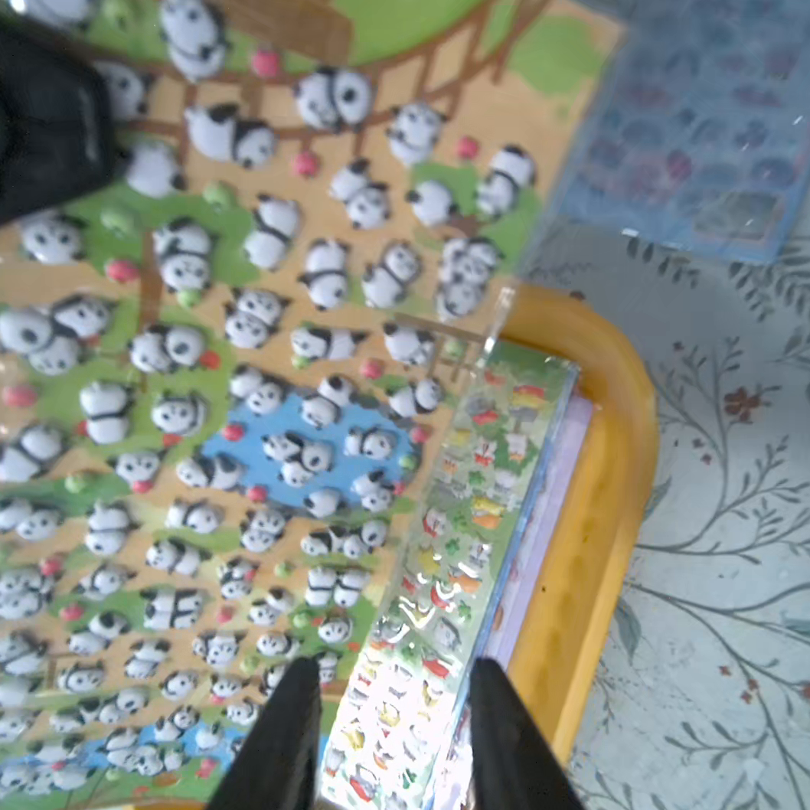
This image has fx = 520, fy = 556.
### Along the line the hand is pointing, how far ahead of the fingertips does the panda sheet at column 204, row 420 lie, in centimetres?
Roughly 2.9 cm ahead of the tips.

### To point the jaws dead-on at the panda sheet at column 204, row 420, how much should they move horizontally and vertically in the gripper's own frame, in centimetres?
The offset is 4.0 cm left and 3.6 cm up.

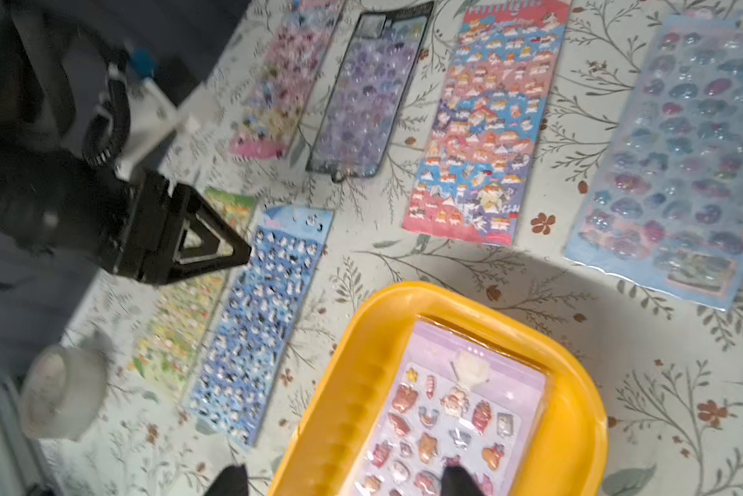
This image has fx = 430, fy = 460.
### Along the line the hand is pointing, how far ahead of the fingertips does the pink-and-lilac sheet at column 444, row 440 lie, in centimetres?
Roughly 14.3 cm ahead of the tips.

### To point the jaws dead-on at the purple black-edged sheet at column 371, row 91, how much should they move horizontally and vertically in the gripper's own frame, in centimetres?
The offset is 2.1 cm right and 1.8 cm up.

